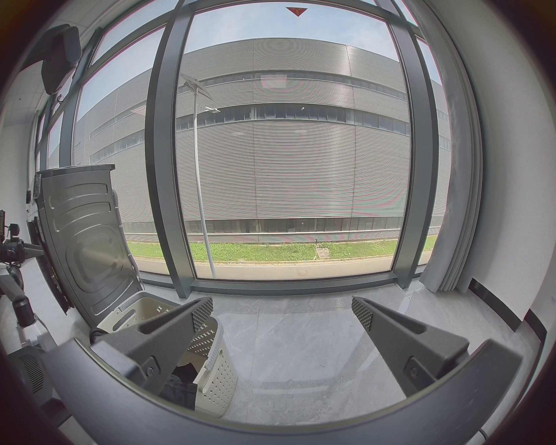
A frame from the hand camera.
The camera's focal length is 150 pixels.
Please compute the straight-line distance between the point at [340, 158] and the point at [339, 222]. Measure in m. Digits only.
0.360
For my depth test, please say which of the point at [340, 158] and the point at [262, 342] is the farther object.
point at [340, 158]
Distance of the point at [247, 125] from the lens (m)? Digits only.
0.665
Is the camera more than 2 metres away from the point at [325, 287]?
No
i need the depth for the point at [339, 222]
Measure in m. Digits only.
0.836
